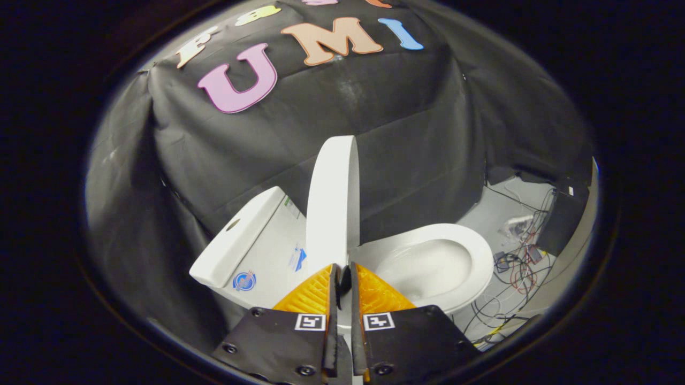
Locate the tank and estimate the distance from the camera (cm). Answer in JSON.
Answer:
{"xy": [252, 240], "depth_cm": 29.5}

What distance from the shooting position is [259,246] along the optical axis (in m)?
0.305

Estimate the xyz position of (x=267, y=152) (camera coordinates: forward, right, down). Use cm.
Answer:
(56.4, -28.3, -19.5)

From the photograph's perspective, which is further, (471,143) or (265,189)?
(471,143)

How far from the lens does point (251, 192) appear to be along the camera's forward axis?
0.595m

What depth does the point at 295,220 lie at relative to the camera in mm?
461

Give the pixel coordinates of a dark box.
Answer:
(561, 220)

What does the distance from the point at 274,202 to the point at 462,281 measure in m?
0.513

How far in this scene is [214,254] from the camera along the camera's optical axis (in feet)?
0.744

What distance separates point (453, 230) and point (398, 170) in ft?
1.261

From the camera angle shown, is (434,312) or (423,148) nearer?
(434,312)

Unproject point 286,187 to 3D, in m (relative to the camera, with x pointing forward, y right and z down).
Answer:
(0.629, -0.226, -0.052)

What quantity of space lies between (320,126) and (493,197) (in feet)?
3.720

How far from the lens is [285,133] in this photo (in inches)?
21.84

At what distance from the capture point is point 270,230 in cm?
35.5

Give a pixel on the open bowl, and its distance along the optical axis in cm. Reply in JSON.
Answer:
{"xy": [427, 265], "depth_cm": 47.5}

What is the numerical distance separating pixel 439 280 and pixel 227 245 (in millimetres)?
550

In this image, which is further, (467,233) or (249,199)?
(249,199)

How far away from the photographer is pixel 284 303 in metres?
0.078

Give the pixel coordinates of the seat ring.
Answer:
[479,256]

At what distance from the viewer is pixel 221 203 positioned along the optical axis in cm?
55.5
